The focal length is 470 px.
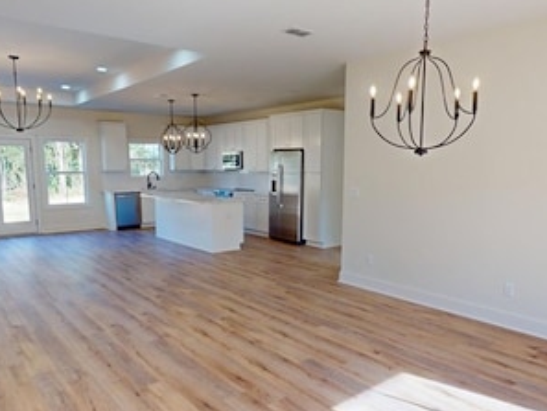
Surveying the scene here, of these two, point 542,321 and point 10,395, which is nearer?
point 10,395

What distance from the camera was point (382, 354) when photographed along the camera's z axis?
346 cm

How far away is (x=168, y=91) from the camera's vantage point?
23.5 ft

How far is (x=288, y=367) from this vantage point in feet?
10.6

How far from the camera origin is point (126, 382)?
9.87 ft

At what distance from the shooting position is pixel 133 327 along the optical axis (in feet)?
13.1

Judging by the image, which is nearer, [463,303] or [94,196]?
[463,303]

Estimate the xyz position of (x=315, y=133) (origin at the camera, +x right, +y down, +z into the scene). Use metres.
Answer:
(0.69, -1.15, 7.79)

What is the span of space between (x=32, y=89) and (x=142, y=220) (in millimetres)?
3273

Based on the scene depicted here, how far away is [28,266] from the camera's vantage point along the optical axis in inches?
249

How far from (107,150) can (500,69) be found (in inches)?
304

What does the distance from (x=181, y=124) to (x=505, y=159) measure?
8102mm

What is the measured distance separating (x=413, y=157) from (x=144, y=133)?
23.3 ft

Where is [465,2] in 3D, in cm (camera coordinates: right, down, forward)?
(134, -141, 339)

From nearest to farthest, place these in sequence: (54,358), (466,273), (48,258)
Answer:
1. (54,358)
2. (466,273)
3. (48,258)

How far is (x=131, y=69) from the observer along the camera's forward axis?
6.50 meters

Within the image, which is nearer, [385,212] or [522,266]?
[522,266]

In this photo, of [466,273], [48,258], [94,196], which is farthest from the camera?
[94,196]

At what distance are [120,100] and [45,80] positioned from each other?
122cm

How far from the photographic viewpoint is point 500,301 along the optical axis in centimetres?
407

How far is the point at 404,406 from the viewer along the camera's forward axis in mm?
2731

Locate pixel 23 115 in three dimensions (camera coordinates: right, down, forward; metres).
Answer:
(-4.63, -1.65, 8.79)

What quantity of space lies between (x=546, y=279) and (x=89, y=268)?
5242mm
